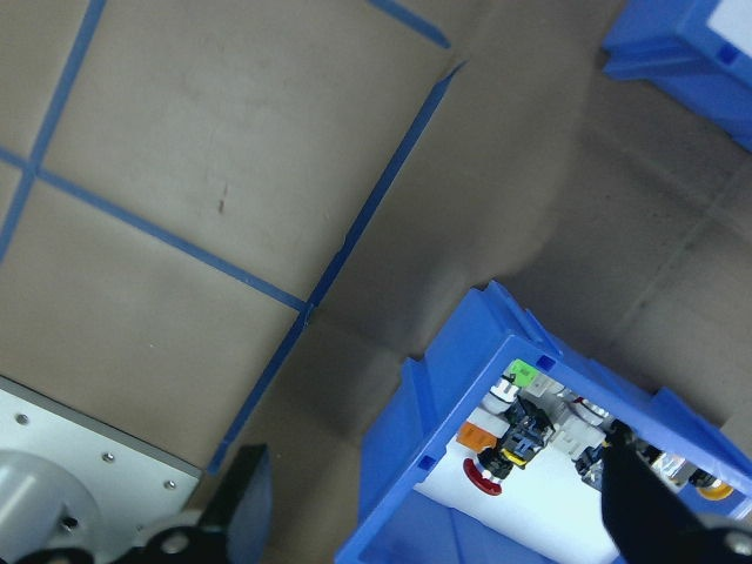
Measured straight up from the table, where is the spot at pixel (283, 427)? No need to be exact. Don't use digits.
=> Zero centimetres.
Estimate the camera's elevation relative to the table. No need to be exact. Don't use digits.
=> Forty-three centimetres.
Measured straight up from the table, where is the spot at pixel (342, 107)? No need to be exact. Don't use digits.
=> Zero centimetres.
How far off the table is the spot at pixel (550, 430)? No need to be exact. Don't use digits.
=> Six centimetres.
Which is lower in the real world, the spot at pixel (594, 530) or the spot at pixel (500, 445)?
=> The spot at pixel (594, 530).
